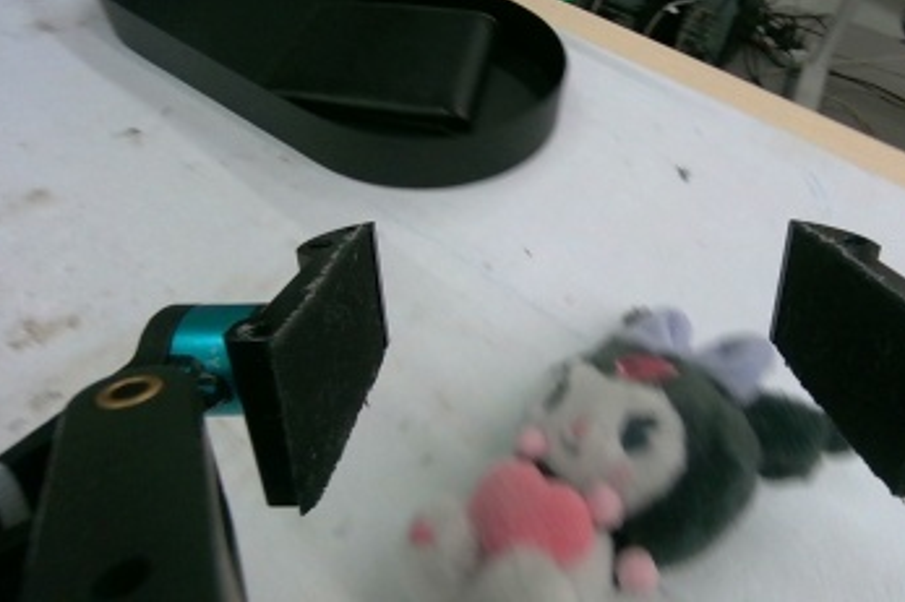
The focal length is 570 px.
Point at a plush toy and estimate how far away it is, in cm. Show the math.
Position in the image: (650, 439)
Opposite edges: (539, 404), (665, 560)
Apparent span = √((665 − 539)² + (560 − 404)²) = 201 px
True span ≈ 5.3 cm
Distance = focal length × true span / apparent span = 570 × 5.3 / 201 = 15.0 cm
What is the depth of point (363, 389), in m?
0.100
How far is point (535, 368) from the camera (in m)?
0.215
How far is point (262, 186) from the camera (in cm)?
25.9
